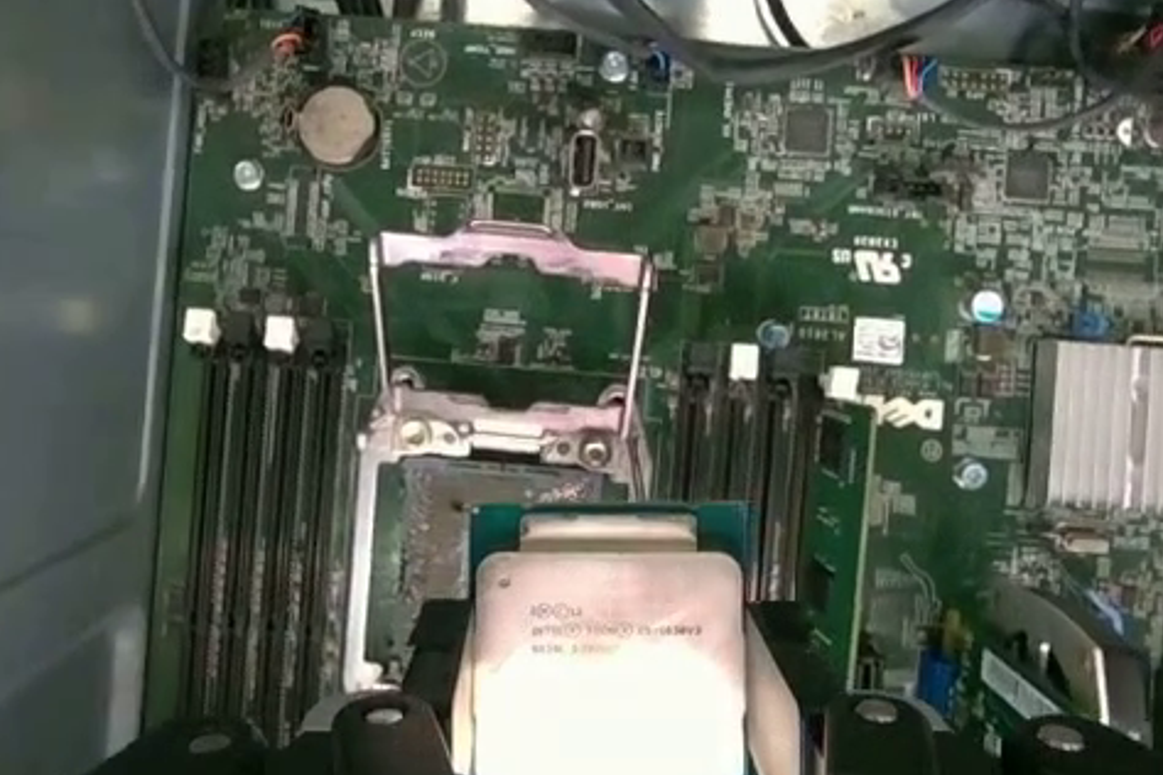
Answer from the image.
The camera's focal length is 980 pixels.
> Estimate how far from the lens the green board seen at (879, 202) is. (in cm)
25.4 cm
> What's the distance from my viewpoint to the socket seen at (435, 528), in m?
0.250 m
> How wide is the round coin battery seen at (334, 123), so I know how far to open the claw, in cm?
2.1 cm
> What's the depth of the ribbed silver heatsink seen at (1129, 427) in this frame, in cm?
23.8 cm
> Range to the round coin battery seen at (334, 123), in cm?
25.2 cm
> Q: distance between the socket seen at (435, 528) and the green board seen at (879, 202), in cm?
14.3 cm
